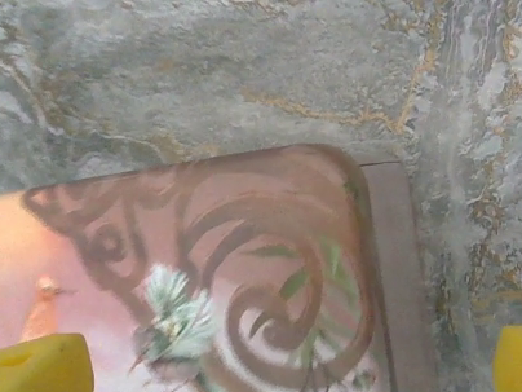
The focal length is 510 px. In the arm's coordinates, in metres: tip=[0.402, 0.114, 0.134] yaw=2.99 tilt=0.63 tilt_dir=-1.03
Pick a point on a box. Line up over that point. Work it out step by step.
Box: at (235, 281)
Spot straight below the gripper: (346, 313)
Offset right in the picture ≈ -0.030 m
Offset up in the picture ≈ 0.006 m
Picture right, in the arm's axes = (cos(yaw), sin(yaw)) = (cos(2.99), sin(2.99)) = (-0.989, 0.151)
Picture up, in the arm's axes = (-sin(yaw), cos(yaw)) = (-0.151, -0.989)
Move = offset right * picture right + offset up * picture up = -0.030 * (-0.989, 0.151) + 0.006 * (-0.151, -0.989) = (0.029, -0.010) m
Goal = tip + move = (0.402, 0.114) + (0.029, -0.010) = (0.431, 0.104) m
Distance to move = sqrt(0.029^2 + (-0.010)^2) = 0.031 m
Lined up before the move (within 0.02 m)? 0.031 >= 0.02, so no
